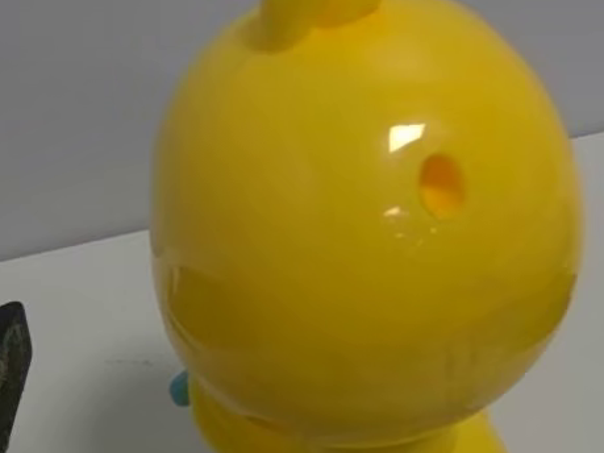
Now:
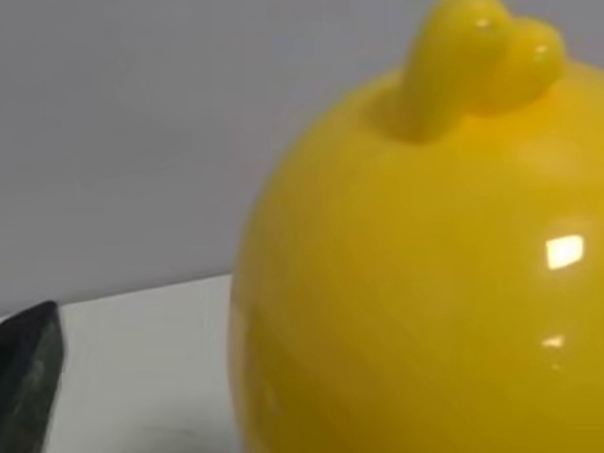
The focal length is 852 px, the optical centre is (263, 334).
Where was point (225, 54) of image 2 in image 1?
[168, 14]
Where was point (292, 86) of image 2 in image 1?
hidden
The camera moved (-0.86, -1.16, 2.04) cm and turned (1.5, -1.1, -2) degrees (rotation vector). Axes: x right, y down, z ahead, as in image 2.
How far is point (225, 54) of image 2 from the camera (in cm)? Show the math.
Same point in image 1: (168, 14)
Lens distortion: small
Without the rotation = (168, 14) rotated by (-1.5, 1.1, 2) degrees = (196, 37)
Disparity in x = 196 - 225 = -29 px
Pixels from centre = 196 - 263 = -67 px
Depth = (focal length * move right - pixels from centre * move ahead) / disparity = (852 * (-0.86) - (-67) * 2.04) / (-29) = (-732.72 - (-136.68)) / (-29) = -596.04 / (-29) = 20.6 cm
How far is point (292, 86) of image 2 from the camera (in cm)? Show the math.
Same point in image 1: hidden, so can't triangulate
Depth: about 21.3 cm
